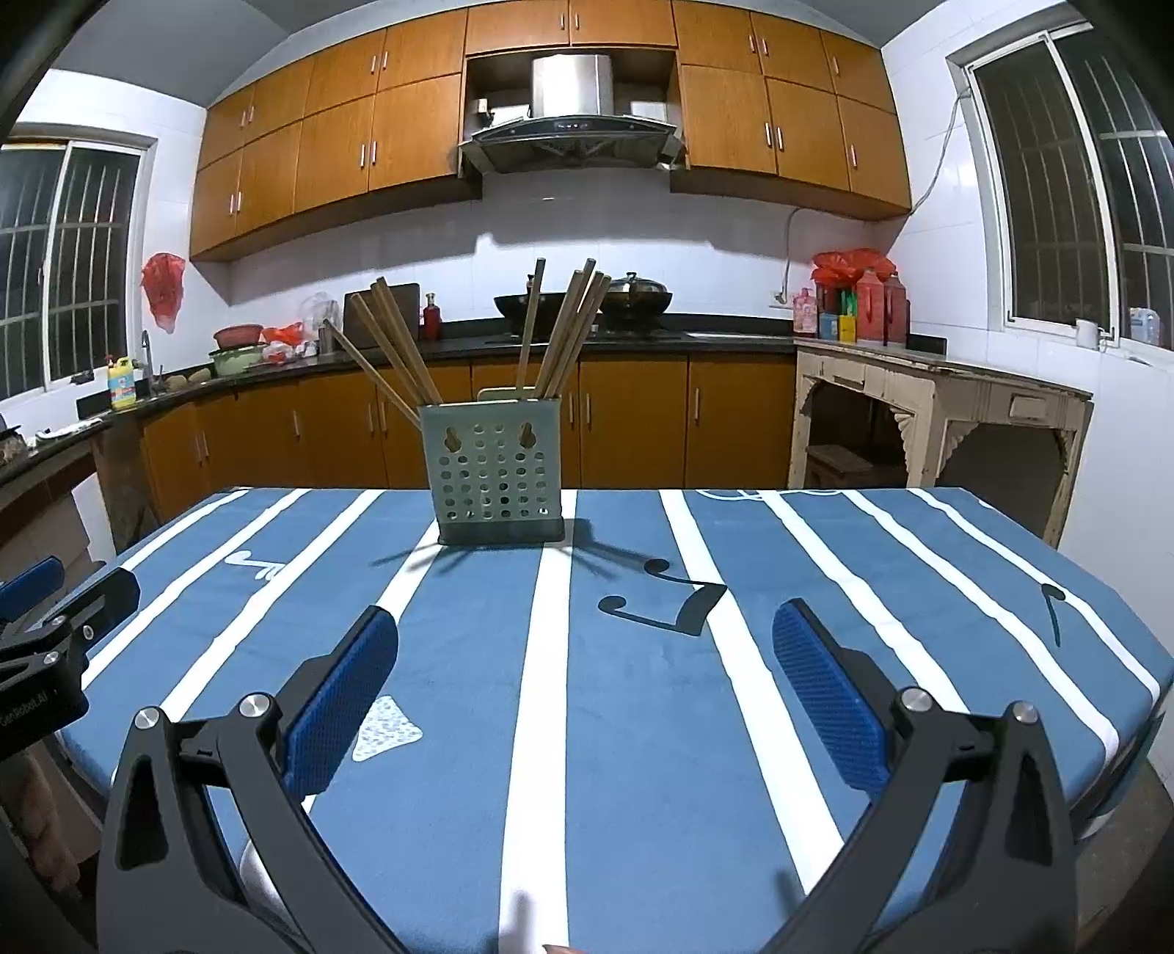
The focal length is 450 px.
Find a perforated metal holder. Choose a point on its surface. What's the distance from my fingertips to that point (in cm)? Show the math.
Where the fingertips would meet: pixel (590, 601), depth ≈ 12.9 cm
Perforated metal holder: pixel (491, 452), depth ≈ 41.5 cm
Forward = object depth − fingertip depth = 41.5 − 12.9 = 28.6 cm
Right of the fingertips ≈ -8.9 cm
Down from the fingertips ≈ -5.9 cm
Total distance = √(forward² + right² + down²) = √(28.6² + (-8.9)² + (-5.9)²) = 30.5 cm
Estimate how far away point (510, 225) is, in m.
1.877
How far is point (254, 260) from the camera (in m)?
1.885
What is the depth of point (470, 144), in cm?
139.4
